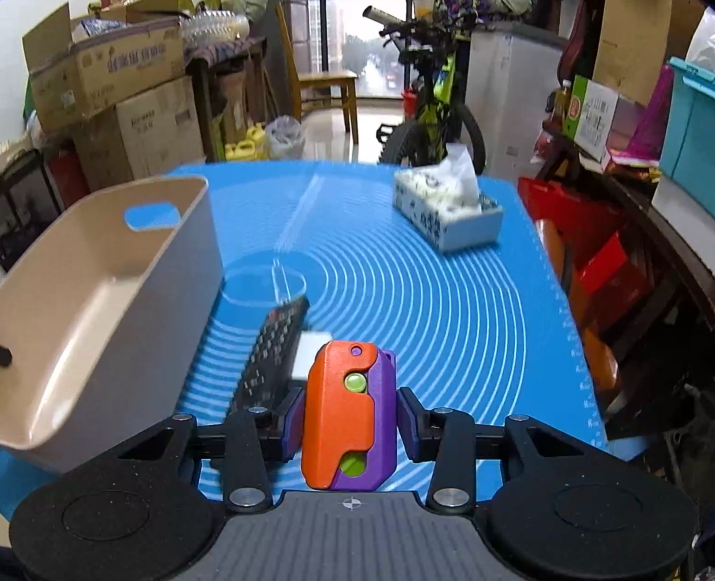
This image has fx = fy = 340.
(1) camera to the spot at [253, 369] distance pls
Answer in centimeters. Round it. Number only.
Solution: 26
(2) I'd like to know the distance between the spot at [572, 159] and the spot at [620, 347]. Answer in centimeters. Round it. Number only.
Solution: 72
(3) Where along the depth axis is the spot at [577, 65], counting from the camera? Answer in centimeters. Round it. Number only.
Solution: 81
